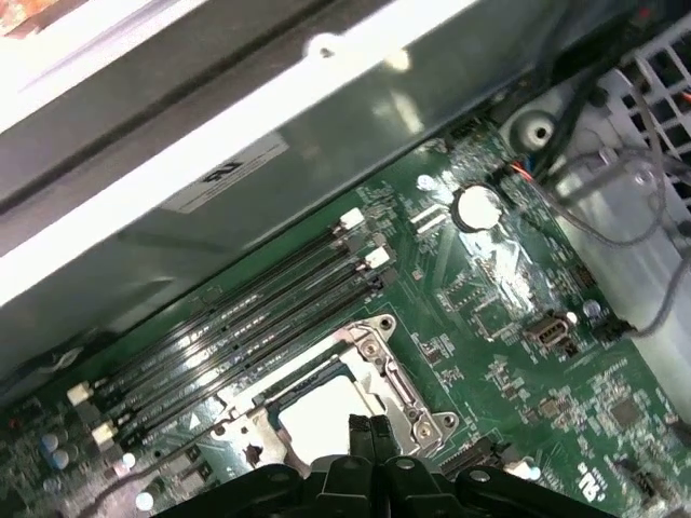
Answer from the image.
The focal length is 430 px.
Q: Checking: how far is pixel [571, 41] from my camera right now?
(A) 4.9 inches (B) 8.0 inches
A: (B)
Q: Tell me how far into the scene pixel [87, 349] sits, measured from the camera.
(A) 12.1 inches (B) 7.8 inches
A: (B)
Q: what's the real distance pixel [571, 41] to pixel [551, 401]
(A) 6.8 inches (B) 18.1 inches (C) 11.1 inches
A: (A)
Q: If you stretched a string from pixel [87, 349] straight to pixel [417, 139], how long would it be?
(A) 7.2 inches (B) 4.1 inches (C) 1.3 inches (D) 2.3 inches
A: (A)
Q: Give the depth of pixel [417, 139] relative to the camera.
(A) 52.4 inches (B) 28.0 inches (C) 14.9 inches (D) 8.0 inches
A: (D)
Q: Quick check: how far is pixel [484, 49] from pixel [537, 198]?
(A) 3.9 inches (B) 8.3 inches
A: (A)
Q: Is pixel [484, 49] more remote from the camera than pixel [536, 397]?
(A) Yes (B) No
A: (B)
Q: From where this photo was taken, how far away is pixel [551, 401]?
(A) 15.1 inches (B) 8.0 inches
A: (B)
